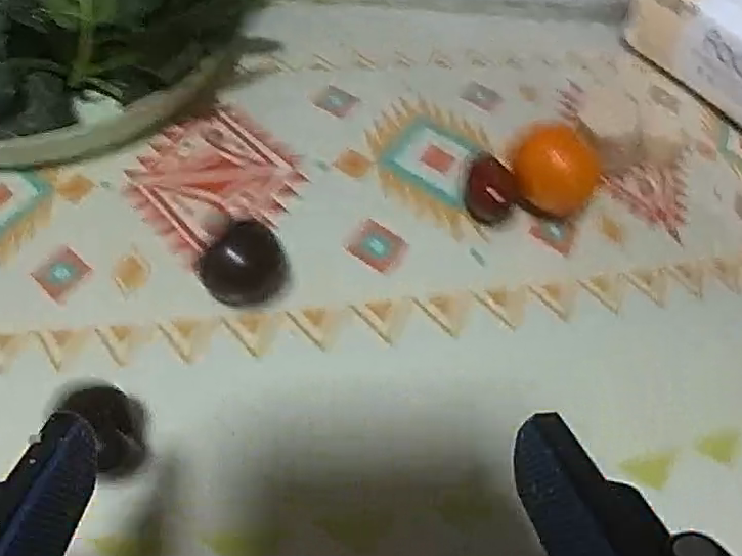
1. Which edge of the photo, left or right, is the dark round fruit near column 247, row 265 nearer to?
left
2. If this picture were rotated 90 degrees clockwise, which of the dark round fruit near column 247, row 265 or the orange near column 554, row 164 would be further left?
the dark round fruit
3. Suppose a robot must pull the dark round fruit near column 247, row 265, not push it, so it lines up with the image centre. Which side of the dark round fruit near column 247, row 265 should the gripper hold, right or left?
right
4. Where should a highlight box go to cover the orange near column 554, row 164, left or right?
right
